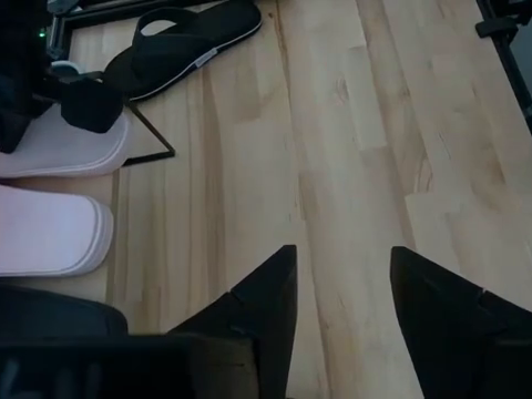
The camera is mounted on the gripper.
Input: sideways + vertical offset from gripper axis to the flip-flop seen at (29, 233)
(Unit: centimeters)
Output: Left by 30.4 centimeters / down by 10.0 centimeters.
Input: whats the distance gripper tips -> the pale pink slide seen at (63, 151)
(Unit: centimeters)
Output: 41.1 centimeters.
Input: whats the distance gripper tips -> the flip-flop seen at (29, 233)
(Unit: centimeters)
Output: 39.9 centimeters.
